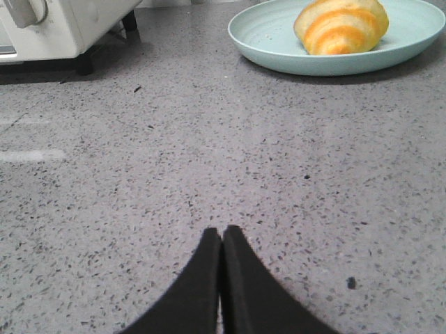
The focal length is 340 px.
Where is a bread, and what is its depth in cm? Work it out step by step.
Location: (341, 24)
Edge pixels: (293, 27), (387, 27)
Apparent size = 387 - 293 = 94 px
True size: about 8.5 cm
Distance from the camera = focal length * true size / apparent size = 340 * 8.5 / 94 = 30.7 cm
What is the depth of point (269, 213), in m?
0.181
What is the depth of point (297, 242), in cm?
16.5
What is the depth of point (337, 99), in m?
0.267
